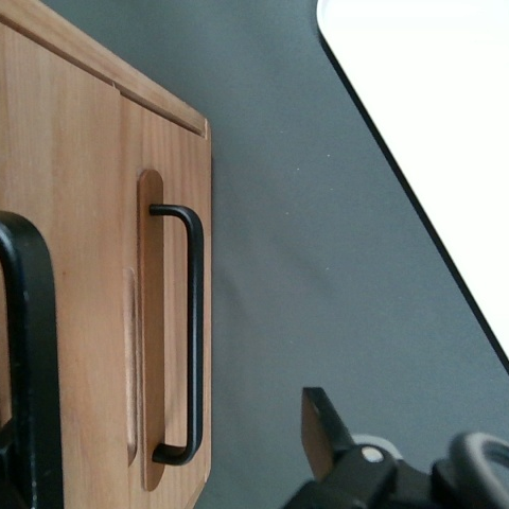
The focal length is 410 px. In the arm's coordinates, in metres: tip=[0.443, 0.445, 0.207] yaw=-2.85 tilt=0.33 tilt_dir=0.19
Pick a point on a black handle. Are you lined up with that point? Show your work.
Black handle: at (171, 455)
Where the gripper would land: (276, 288)
Gap right in the image ≈ -0.048 m
Gap up in the image ≈ -0.091 m
Image right, in the arm's axes = (cos(yaw), sin(yaw)) = (cos(-2.85), sin(-2.85)) = (-0.958, -0.287)
Image up, in the arm's axes = (-sin(yaw), cos(yaw)) = (0.287, -0.958)
Move = gap right × image right + gap up × image up = -0.048 × (-0.958, -0.287) + (-0.091) × (0.287, -0.958) = (0.020, 0.101) m
Target = tip + move = (0.443, 0.445) + (0.020, 0.101) = (0.463, 0.546) m
Distance to move = √(0.020² + 0.101²) = 0.103 m
Lined up (within 0.02 m)? 0.103 ≥ 0.02, so no
